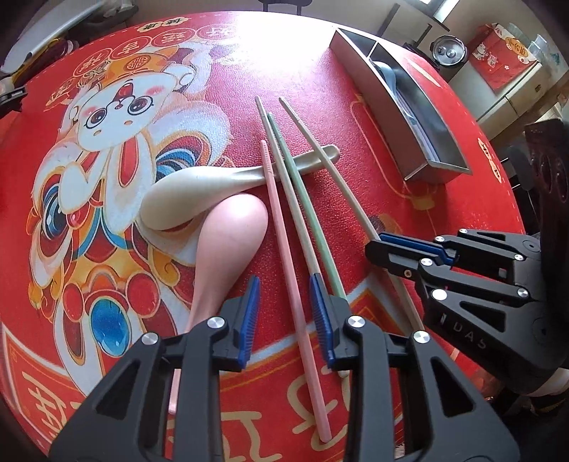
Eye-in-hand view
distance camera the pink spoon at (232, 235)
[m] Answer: 0.121 meters
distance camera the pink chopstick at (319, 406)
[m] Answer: 0.108 meters
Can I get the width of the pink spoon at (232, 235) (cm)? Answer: 2.7 centimeters
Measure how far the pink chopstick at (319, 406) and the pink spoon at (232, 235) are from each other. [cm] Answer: 12.6 centimeters
